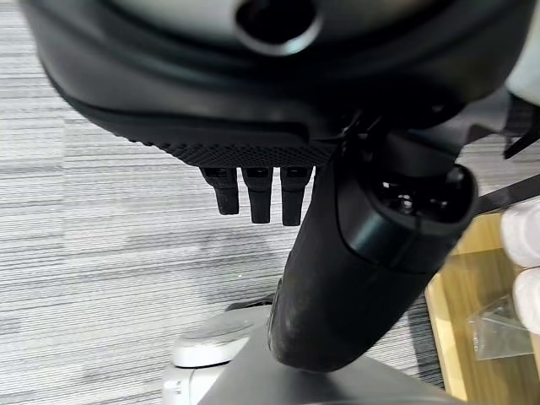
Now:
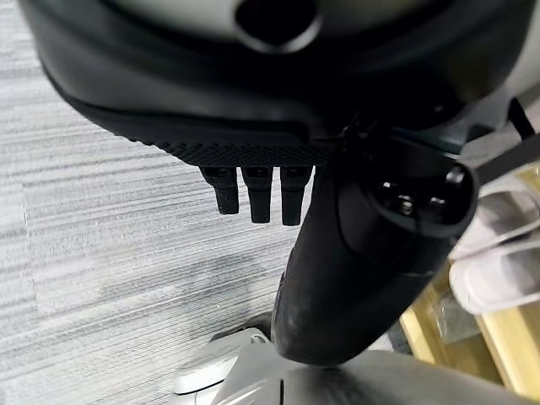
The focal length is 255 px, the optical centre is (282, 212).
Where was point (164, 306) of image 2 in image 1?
[186, 266]
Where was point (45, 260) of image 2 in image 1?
[77, 199]
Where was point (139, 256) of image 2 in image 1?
[169, 211]
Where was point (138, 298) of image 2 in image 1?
[163, 253]
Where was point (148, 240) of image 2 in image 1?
[180, 196]
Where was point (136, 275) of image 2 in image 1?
[163, 229]
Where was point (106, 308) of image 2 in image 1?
[130, 257]
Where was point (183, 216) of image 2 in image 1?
hidden
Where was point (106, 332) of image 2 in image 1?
[127, 281]
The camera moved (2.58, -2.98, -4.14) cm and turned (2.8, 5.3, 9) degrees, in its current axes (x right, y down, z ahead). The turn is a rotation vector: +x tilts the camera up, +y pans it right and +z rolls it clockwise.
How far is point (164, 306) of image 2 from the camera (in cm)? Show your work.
In image 1: (186, 266)
Lens distortion: small
With the camera's turn undone = (186, 266) rotated by (-2.8, -5.3, -9) degrees = (168, 299)
Parallax in y = 299 - 306 = -7 px, too small to triangulate
Estimated depth ≈ 52.1 cm
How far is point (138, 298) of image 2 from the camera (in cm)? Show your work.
In image 1: (163, 253)
Lens distortion: small
With the camera's turn undone = (163, 253) rotated by (-2.8, -5.3, -9) degrees = (141, 289)
Parallax in y = 289 - 298 = -9 px, too small to triangulate
Estimated depth ≈ 51.3 cm
